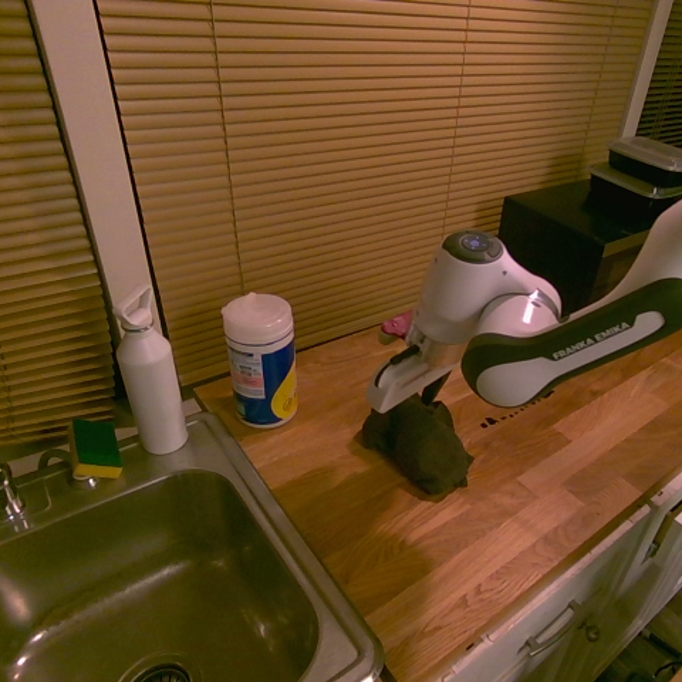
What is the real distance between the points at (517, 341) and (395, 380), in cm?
19.4
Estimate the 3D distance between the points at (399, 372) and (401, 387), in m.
0.030
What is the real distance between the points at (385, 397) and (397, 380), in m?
0.033
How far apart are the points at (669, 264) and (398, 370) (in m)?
0.352
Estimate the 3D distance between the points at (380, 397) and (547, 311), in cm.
24.9
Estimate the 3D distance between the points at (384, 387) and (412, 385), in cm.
5.4
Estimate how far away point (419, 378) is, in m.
0.792
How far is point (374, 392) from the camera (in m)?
0.770
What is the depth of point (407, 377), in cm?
75.3
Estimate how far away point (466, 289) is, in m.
0.664
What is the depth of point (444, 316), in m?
0.698
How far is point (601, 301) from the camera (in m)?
0.574
